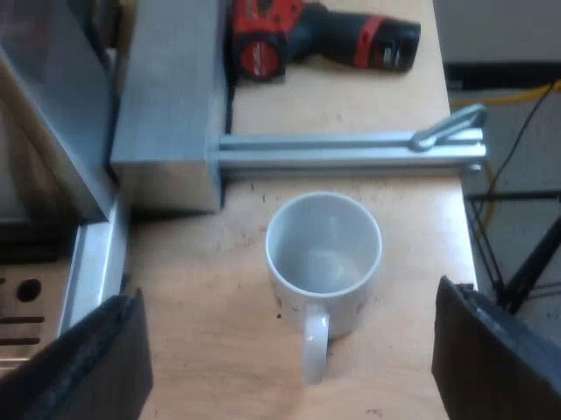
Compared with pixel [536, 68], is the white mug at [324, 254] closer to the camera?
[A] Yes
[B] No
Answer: [A] Yes
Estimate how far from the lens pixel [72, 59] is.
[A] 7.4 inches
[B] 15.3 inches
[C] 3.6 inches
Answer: [B] 15.3 inches
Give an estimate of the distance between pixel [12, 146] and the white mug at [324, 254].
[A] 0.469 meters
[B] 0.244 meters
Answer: [B] 0.244 meters
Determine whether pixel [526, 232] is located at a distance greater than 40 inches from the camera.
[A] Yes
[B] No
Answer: [A] Yes
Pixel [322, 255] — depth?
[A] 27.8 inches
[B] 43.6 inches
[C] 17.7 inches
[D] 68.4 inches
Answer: [C] 17.7 inches
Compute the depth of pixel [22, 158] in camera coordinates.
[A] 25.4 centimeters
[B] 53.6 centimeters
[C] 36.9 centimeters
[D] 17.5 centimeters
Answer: [C] 36.9 centimeters
